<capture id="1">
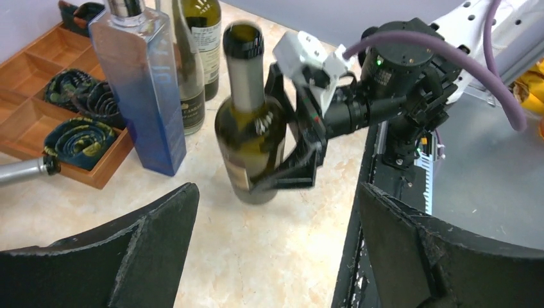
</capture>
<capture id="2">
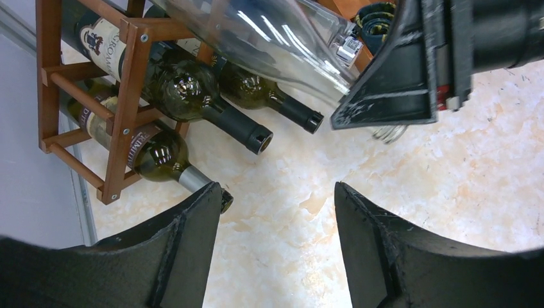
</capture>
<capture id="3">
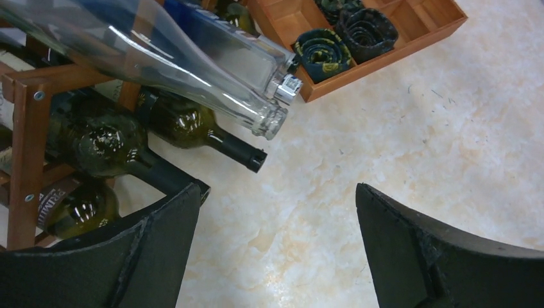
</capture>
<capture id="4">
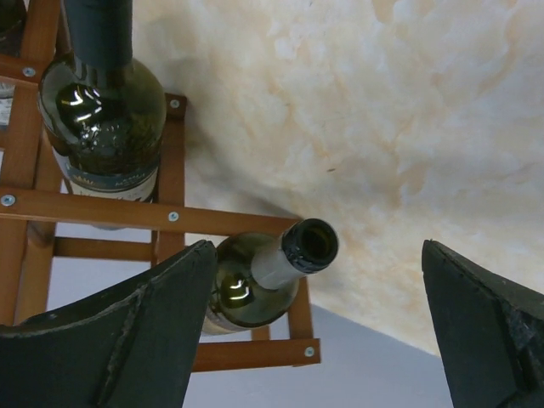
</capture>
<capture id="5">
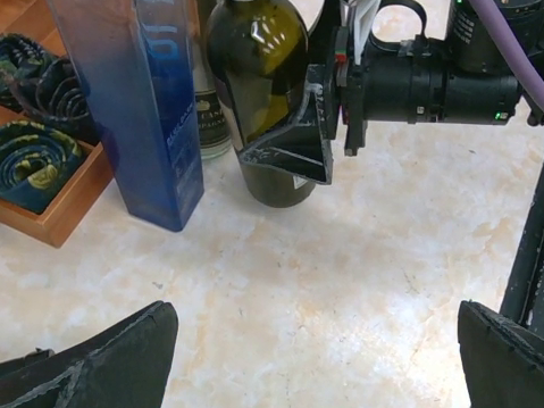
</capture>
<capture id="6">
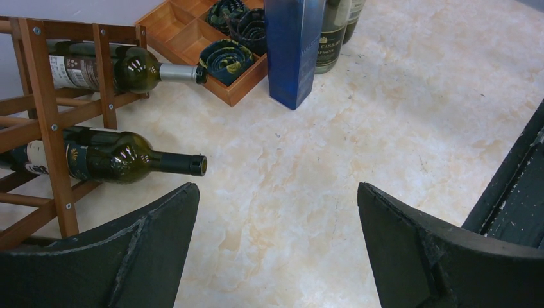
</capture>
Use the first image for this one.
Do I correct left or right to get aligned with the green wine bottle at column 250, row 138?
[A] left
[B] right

A

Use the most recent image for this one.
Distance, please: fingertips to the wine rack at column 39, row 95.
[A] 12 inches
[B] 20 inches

A

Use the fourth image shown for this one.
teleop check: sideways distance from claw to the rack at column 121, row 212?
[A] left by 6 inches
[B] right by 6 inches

A

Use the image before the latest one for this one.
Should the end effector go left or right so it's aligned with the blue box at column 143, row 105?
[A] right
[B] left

B

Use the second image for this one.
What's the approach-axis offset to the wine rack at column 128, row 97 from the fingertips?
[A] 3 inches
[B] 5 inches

B

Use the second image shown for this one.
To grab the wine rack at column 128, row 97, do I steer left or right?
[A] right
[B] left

B

